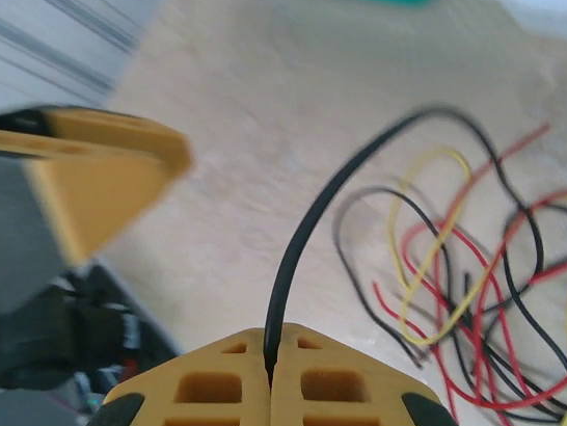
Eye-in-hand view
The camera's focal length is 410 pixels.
Prompt: Distance of the spot at pixel 251,132 from the lens? Use a full sentence.
Response: From the lens, the spot at pixel 251,132 is about 42.1 cm away.

Prompt: Distance of the spot at pixel 353,58 from the lens? Use a full sentence.
Response: From the lens, the spot at pixel 353,58 is about 37.5 cm away.

Prompt: Distance of the spot at pixel 448,367 from the lens? Use a full sentence.
Response: From the lens, the spot at pixel 448,367 is about 28.8 cm away.

Prompt: Distance of the spot at pixel 468,418 from the lens? Use a full sentence.
Response: From the lens, the spot at pixel 468,418 is about 27.6 cm away.

Prompt: Distance of the spot at pixel 97,122 from the lens? Use a full sentence.
Response: From the lens, the spot at pixel 97,122 is about 17.3 cm away.

Prompt: Distance of the spot at pixel 159,109 from the lens? Use a full sentence.
Response: From the lens, the spot at pixel 159,109 is about 50.6 cm away.

Prompt: What is the depth value of the spot at pixel 335,129? Use a full sentence.
Response: The distance between the lens and the spot at pixel 335,129 is 37.0 cm.

Prompt: Distance between the spot at pixel 335,129 and the spot at pixel 97,122 please
Use a full sentence.
Response: The distance of the spot at pixel 335,129 from the spot at pixel 97,122 is about 23.8 cm.

